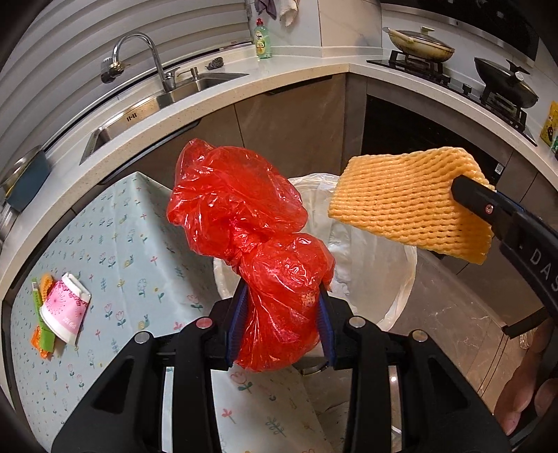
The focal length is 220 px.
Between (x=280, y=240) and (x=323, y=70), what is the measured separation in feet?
2.38

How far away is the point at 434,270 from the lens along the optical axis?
0.88m

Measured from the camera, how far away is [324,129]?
80.1 centimetres

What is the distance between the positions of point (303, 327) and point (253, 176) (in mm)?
86

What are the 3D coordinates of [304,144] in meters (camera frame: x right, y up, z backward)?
(0.094, 0.312, -0.776)

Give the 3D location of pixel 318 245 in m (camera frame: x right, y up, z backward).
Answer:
(0.022, -0.011, -0.119)

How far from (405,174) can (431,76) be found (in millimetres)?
866

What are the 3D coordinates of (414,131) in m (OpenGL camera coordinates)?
(0.495, 0.345, -0.619)

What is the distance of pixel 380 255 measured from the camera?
1.013 feet

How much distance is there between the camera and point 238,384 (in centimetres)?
14.6

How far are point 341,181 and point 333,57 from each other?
897mm

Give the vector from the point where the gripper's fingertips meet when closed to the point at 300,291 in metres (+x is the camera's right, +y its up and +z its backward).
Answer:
(0.010, 0.004, 0.032)

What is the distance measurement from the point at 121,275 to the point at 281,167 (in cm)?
65.6

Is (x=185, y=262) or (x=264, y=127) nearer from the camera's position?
(x=185, y=262)

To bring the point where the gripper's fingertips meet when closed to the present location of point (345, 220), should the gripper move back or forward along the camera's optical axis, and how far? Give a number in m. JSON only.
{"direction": "forward", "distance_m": 0.023}

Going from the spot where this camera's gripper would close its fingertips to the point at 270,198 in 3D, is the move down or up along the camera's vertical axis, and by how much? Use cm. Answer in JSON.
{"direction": "up", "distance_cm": 5.0}

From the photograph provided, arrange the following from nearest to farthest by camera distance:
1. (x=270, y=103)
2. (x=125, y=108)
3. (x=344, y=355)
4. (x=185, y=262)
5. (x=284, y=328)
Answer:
(x=344, y=355) → (x=284, y=328) → (x=185, y=262) → (x=270, y=103) → (x=125, y=108)

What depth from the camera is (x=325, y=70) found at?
1.928 feet

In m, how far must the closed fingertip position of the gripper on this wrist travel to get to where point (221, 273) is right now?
0.13

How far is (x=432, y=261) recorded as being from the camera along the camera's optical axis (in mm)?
896

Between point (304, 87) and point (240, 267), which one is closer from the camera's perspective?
point (240, 267)

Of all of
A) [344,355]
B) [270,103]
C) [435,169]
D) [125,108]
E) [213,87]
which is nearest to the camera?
[344,355]

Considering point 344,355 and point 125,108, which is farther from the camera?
point 125,108

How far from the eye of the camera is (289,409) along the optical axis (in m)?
0.15

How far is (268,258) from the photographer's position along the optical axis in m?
0.10

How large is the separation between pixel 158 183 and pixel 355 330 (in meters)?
0.52

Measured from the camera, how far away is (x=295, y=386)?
0.23 m
